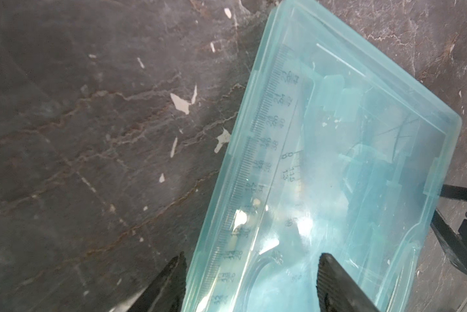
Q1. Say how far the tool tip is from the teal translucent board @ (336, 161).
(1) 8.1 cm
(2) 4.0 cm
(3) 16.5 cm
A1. 1

